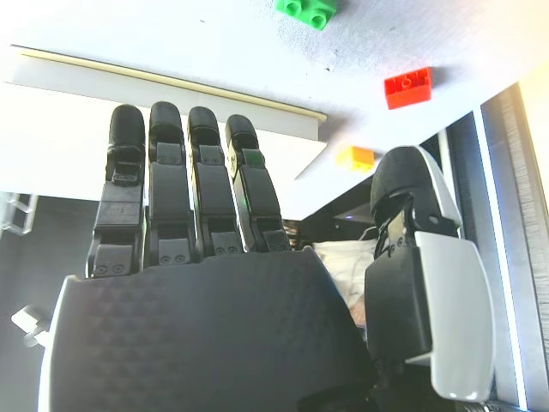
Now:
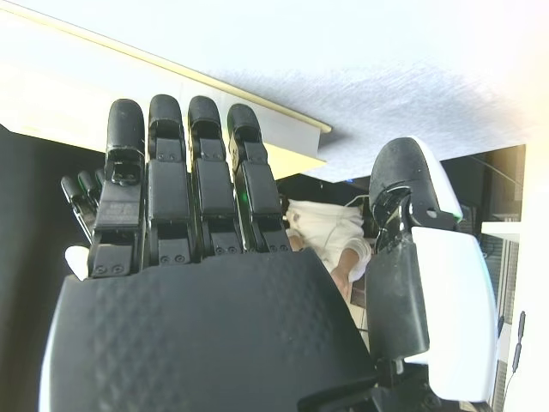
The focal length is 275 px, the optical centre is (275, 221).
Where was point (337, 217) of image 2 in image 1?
[357, 251]
